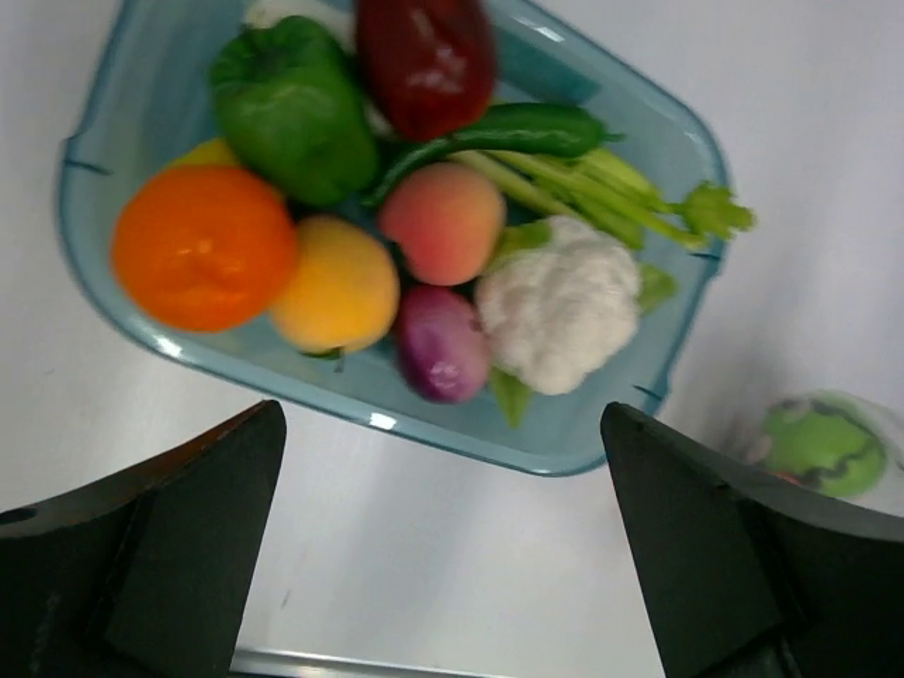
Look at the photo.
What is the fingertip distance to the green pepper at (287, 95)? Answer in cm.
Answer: 18.6 cm
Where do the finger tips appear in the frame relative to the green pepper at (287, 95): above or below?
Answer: below
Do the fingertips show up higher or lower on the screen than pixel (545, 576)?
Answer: higher
